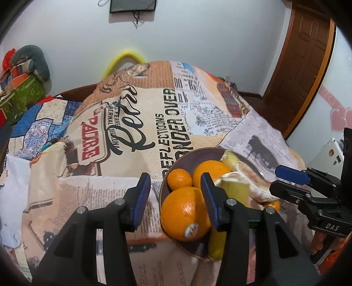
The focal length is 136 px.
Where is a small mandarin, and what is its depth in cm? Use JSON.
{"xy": [179, 182], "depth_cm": 17.4}
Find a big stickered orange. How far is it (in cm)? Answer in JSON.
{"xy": [186, 213], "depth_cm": 11.8}
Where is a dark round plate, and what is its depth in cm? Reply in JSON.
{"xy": [200, 156], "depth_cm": 22.6}
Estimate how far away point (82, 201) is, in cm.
14.7
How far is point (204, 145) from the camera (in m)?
0.278
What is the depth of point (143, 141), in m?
0.269
